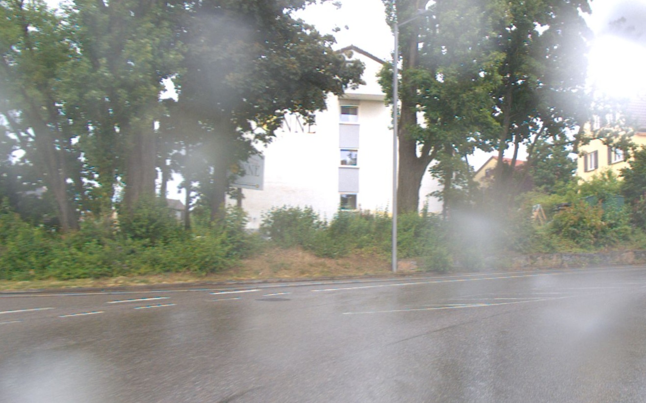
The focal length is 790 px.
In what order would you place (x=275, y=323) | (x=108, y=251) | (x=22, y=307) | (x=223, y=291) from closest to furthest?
(x=275, y=323), (x=22, y=307), (x=223, y=291), (x=108, y=251)

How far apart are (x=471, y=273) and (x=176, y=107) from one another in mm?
10955

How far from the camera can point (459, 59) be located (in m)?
28.9

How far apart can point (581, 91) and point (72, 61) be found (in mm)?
21314

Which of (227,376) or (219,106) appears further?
(219,106)

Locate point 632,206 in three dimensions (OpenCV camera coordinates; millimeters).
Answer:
(15353, 219, 38440)

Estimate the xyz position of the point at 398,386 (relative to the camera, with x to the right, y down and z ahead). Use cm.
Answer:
(74, 172, 762)

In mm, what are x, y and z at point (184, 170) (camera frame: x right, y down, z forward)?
(-5448, -1144, 31644)

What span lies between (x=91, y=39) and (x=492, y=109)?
17.7 metres

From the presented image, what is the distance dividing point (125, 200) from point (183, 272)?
134 inches

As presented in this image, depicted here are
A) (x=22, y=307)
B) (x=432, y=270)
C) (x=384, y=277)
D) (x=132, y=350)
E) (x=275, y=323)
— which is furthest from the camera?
(x=432, y=270)

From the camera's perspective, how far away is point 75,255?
2363 cm

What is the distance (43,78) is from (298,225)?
9.28 meters

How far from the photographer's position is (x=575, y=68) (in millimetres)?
34614

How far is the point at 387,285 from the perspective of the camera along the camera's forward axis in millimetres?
21202

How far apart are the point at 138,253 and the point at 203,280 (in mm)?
2298

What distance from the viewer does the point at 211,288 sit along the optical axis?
20.3 meters

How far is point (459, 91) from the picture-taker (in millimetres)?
28710

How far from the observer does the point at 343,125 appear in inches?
2011

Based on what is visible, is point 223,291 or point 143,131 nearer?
point 223,291

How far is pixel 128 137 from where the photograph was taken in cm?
2287

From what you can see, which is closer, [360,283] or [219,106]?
[360,283]

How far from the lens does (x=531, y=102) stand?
3674cm
